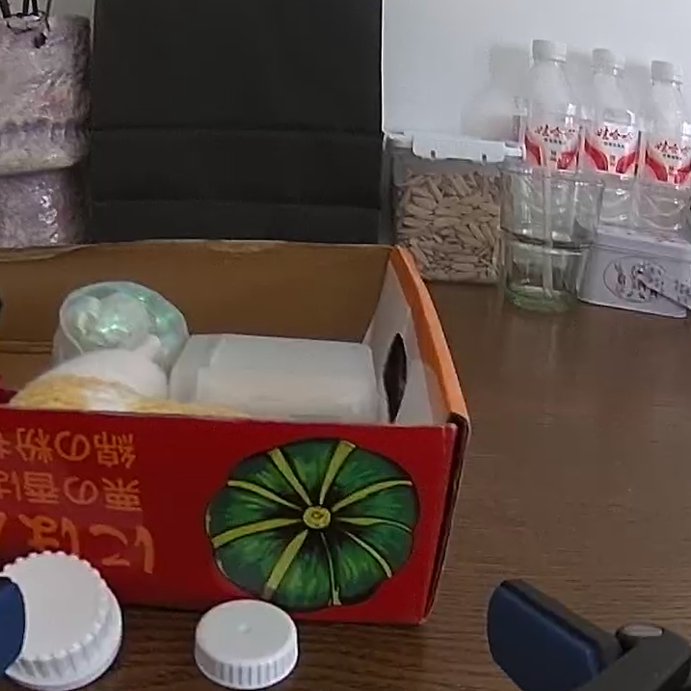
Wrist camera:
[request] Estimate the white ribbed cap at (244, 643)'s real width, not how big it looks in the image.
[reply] 1.1 inches
